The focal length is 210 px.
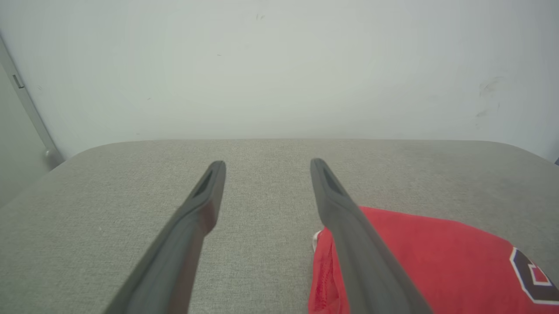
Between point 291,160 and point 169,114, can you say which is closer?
point 291,160

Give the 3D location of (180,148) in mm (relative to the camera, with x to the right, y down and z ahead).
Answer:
(-203, 0, 446)

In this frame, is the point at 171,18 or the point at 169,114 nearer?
the point at 171,18

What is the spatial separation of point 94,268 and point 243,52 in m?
0.533

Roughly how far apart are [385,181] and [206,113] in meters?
0.518

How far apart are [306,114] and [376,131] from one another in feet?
0.809

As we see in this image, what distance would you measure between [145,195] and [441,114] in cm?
85.0

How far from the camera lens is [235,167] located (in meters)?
0.377

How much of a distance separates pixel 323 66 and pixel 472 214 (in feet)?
1.547

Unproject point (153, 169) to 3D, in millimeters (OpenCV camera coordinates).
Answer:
(-215, 37, 369)

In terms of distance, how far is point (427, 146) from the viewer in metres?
0.483

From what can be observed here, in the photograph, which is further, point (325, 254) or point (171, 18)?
point (171, 18)

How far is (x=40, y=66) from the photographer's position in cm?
56.2

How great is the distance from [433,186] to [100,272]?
45.8 cm

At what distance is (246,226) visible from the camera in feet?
0.861

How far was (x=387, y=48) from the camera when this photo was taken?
58.8 cm

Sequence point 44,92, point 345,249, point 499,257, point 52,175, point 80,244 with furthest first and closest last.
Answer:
point 44,92, point 52,175, point 80,244, point 499,257, point 345,249

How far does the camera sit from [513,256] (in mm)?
172

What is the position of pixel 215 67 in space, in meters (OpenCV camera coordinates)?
(-0.172, -0.221, 0.586)

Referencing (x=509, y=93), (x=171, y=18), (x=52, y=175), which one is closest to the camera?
(x=52, y=175)

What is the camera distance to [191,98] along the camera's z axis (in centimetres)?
62.4

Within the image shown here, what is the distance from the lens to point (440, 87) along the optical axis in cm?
65.3

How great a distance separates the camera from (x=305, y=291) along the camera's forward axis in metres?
0.202
